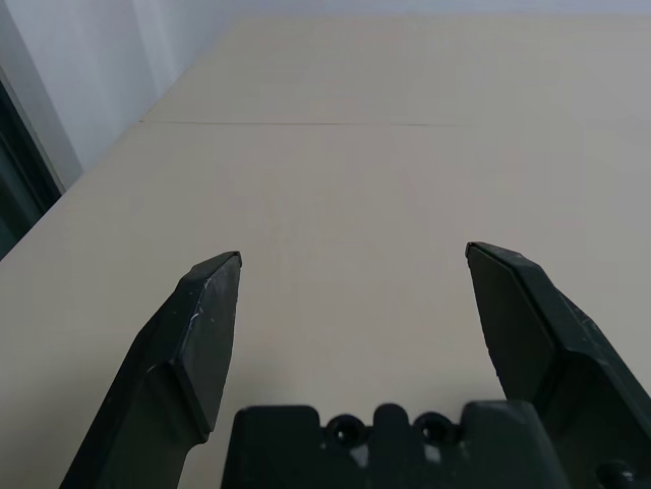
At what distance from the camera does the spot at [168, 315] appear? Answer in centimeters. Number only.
8.9

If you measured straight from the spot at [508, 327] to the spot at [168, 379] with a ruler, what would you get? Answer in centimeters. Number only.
7.9

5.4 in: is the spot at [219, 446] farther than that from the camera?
yes

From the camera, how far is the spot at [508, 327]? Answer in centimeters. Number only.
9.8

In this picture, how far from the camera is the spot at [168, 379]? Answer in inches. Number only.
3.1

